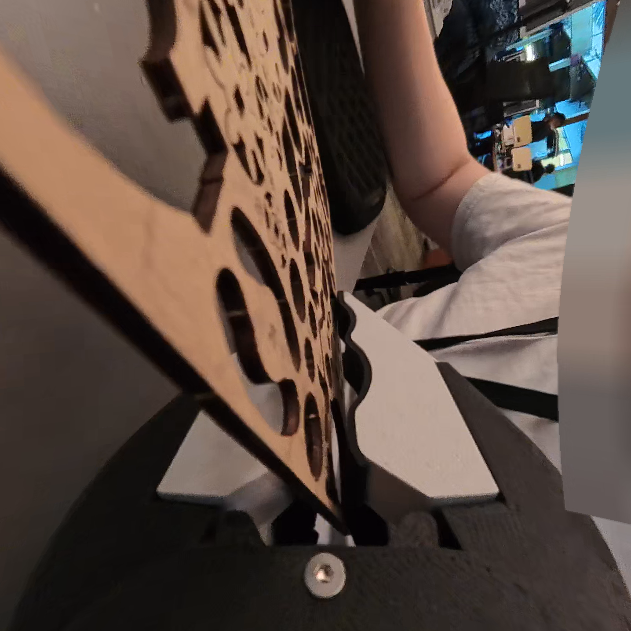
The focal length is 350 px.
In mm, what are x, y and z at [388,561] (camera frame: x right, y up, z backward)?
(11, -36, -50)

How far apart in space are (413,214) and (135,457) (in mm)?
431

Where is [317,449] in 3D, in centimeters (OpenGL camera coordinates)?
(0.1, -2.9, -7.4)

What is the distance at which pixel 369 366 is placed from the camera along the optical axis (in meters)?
0.093

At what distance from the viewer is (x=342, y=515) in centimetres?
8.4

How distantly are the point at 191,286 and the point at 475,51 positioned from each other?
2.146 m

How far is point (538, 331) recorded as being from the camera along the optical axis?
0.250 m

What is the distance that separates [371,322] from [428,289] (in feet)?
2.500

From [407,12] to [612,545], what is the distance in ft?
1.297

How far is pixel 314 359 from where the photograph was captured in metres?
0.084

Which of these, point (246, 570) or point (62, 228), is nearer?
point (62, 228)

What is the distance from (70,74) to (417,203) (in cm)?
37.0

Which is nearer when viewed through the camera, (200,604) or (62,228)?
(62,228)

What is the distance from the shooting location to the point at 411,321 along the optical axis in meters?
0.310

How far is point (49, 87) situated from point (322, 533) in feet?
0.733

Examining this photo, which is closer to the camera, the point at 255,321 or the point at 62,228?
the point at 62,228

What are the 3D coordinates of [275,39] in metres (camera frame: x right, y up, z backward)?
(-0.009, 0.069, -0.092)

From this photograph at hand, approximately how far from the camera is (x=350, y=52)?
283mm

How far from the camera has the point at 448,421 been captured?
76 millimetres

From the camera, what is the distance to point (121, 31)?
13.7cm

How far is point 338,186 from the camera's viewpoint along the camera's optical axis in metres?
0.242
